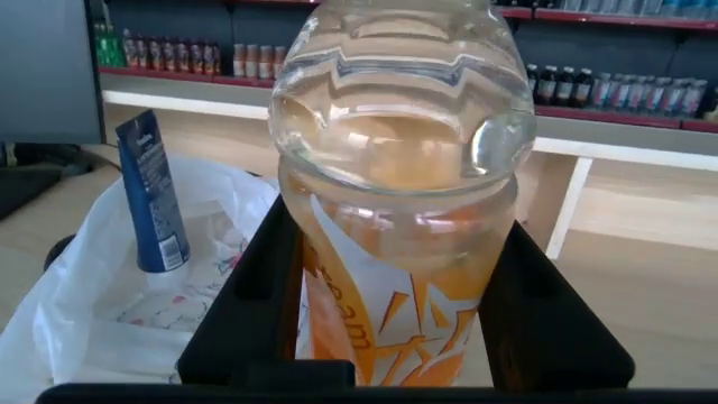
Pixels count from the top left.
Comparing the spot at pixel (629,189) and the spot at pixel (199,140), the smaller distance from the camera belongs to the spot at pixel (629,189).
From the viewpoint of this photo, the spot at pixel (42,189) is 622mm away.
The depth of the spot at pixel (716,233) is 559mm.
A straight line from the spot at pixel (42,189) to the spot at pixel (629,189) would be 944mm long.
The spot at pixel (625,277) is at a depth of 499mm.
